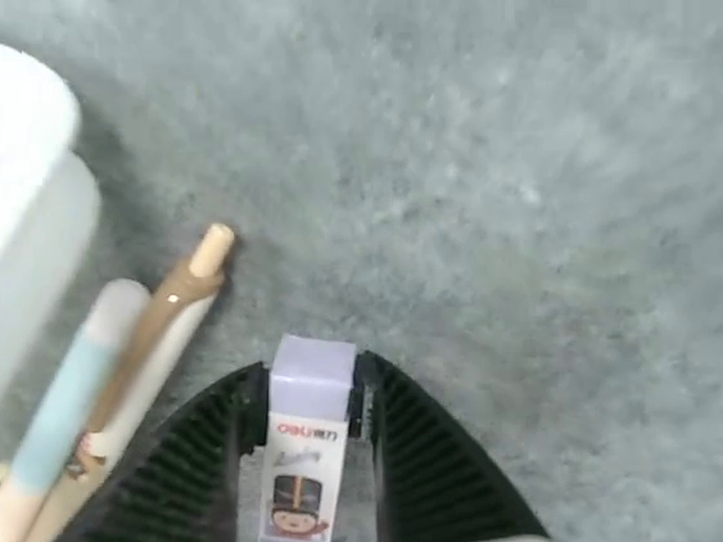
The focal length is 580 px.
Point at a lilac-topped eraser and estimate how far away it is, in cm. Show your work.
Pixel: (306, 450)
Edges: (264, 462), (343, 468)
Size in pixels = √((343 - 264)² + (468 - 462)²) = 79 px
Physical size ≈ 1.7 cm
Distance from the camera = focal length × physical size / size in pixels = 580 × 1.7 / 79 = 12.5 cm
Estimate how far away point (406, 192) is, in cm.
12.5
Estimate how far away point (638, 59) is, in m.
0.114
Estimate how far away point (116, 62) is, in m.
0.117
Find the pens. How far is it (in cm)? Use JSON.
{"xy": [111, 389], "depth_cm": 13.4}
